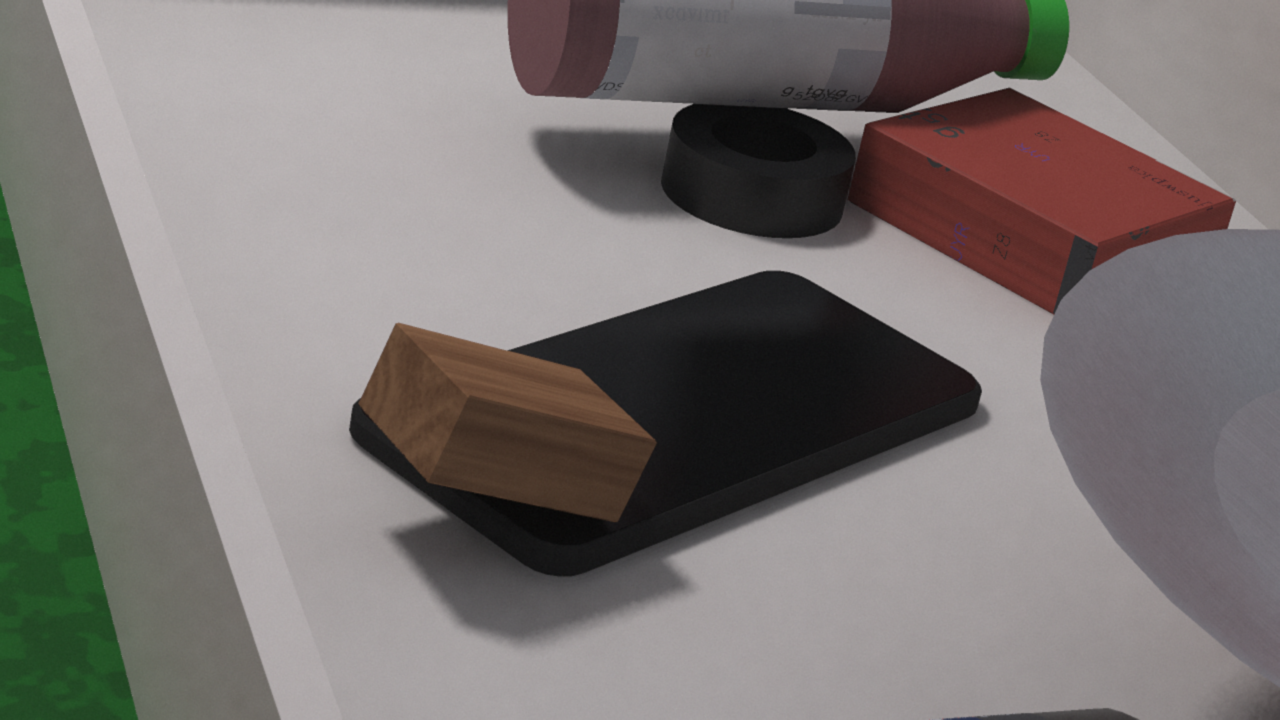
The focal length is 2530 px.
### Let me check the distance from the box located at [1024, 191] to the phone located at [719, 412]. Answer in inches.
6.1

### Let me check the distance from the block located at [505, 424] to point [795, 460]. Answer in inches.
3.8

### Let me check the distance from point [700, 187] to point [274, 502]. Answer in inches.
8.3

### Let me check the distance from point [122, 594] to point [453, 637]. Answer in inches.
2.7

### Let me check the distance from point [1186, 681] to point [1174, 219]. Answer in inches.
7.9

### When you look at this photo, can you tell me which of the two, point [700, 187] or the phone located at [719, 412], is positioned farther away from the camera that took it?
point [700, 187]

### Depth-wise, which is further back, the box located at [1024, 191] or point [274, 502]?
box located at [1024, 191]

### Camera distance of point [122, 594], in inches?
20.0

